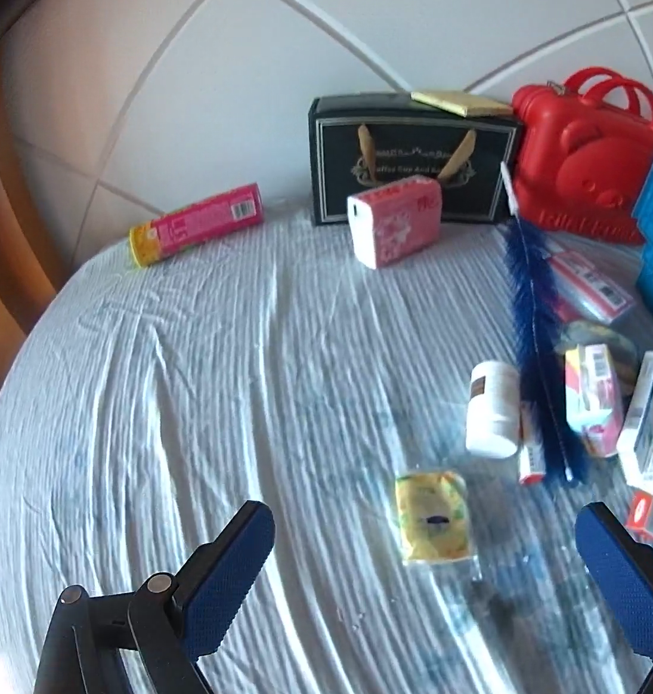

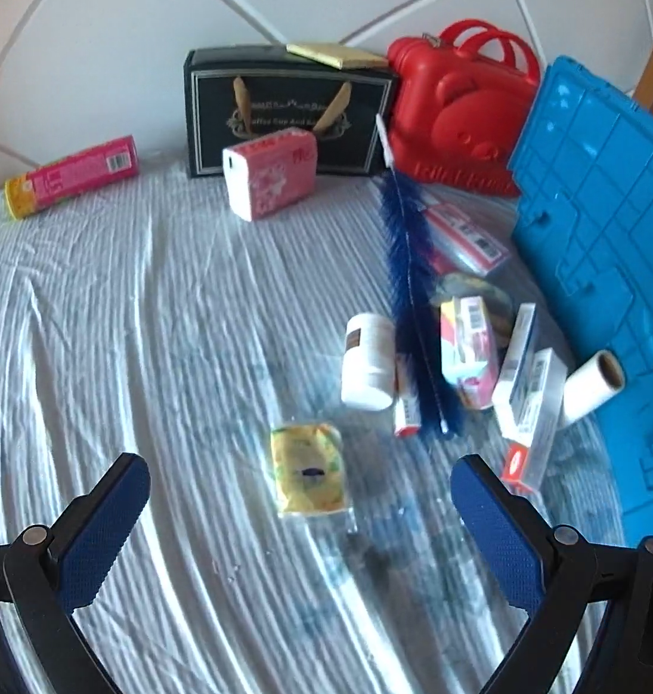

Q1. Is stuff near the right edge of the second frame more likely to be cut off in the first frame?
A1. Yes.

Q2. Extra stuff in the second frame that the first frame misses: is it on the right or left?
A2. Right.

